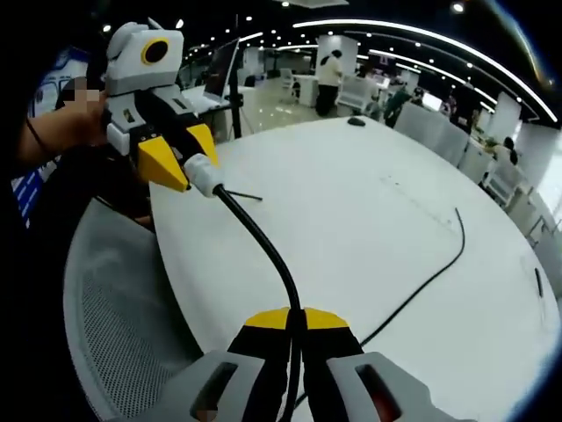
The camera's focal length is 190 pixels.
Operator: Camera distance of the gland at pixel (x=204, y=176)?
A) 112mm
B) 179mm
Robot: A
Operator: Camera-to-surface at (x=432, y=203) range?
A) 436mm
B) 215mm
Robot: A
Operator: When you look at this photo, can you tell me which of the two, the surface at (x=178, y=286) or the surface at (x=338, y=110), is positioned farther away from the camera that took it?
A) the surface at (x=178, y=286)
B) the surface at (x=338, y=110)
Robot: B
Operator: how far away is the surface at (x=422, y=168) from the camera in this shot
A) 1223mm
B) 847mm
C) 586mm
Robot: C
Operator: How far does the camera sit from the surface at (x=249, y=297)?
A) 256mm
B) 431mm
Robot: A
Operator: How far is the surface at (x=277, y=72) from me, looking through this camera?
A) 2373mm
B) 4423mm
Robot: B
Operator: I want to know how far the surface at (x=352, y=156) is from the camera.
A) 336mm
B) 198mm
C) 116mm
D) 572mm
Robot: D
